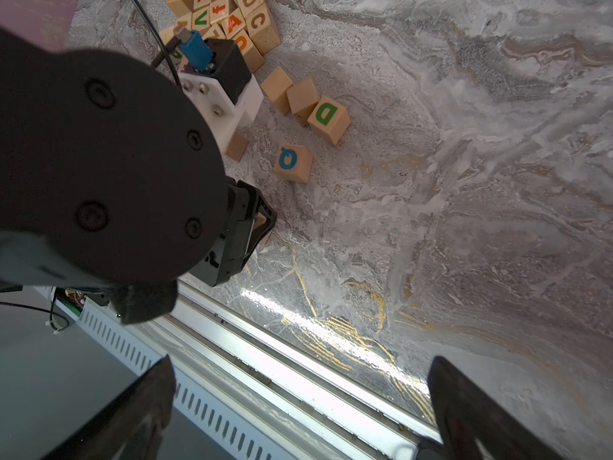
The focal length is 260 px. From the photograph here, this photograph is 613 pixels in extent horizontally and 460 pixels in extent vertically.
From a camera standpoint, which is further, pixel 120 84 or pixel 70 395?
pixel 70 395

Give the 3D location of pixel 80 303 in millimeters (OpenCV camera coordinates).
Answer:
(-352, 106, 388)

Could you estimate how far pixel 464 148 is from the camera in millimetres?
242

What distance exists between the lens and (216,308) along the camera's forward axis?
31.2 centimetres

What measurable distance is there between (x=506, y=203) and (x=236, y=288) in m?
0.28

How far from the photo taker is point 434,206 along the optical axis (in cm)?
24.5

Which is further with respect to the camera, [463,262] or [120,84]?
[463,262]

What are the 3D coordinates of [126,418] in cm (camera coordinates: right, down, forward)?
(-5.0, 4.8, 7.0)

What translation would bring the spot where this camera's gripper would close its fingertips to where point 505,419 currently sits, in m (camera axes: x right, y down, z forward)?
(0.053, -0.004, -0.028)

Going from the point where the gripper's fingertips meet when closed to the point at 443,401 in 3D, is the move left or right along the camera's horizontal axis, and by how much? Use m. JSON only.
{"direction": "right", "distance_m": 0.048}

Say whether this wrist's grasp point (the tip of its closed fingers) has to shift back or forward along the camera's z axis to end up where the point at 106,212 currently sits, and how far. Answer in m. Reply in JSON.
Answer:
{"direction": "back", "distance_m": 0.039}

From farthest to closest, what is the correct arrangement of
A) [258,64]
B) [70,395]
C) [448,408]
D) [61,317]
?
[61,317], [70,395], [258,64], [448,408]

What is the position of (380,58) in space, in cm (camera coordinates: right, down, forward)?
(7.8, -17.2, 27.7)

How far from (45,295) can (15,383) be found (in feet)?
0.49

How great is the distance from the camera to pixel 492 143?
236 mm

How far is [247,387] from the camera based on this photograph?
287 mm

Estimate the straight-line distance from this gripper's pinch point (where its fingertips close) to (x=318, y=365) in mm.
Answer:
188

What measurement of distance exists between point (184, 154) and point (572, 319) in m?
0.29

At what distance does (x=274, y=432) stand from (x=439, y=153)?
31.0cm

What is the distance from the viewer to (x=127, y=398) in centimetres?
7.2

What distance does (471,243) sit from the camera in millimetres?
233

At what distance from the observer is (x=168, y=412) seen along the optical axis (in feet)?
0.30

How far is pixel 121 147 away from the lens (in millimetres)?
61

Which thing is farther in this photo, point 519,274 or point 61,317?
point 61,317

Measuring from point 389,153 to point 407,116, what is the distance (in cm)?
3.9

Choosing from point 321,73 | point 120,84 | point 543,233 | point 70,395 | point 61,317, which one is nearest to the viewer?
point 120,84

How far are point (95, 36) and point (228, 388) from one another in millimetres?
611
